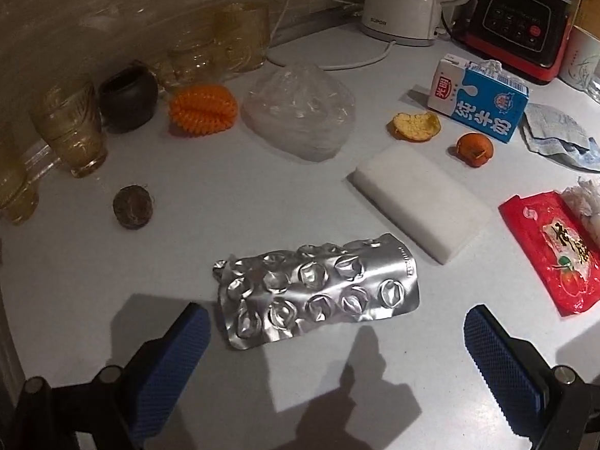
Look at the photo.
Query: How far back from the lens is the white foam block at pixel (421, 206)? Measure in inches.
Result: 8.6in.
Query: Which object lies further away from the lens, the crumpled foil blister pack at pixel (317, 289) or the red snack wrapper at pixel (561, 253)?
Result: The red snack wrapper.
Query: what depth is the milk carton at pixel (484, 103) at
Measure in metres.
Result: 0.296m.
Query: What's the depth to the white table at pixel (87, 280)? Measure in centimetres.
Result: 18.0cm.
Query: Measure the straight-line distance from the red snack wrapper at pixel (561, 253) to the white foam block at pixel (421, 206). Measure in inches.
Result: 5.2in.
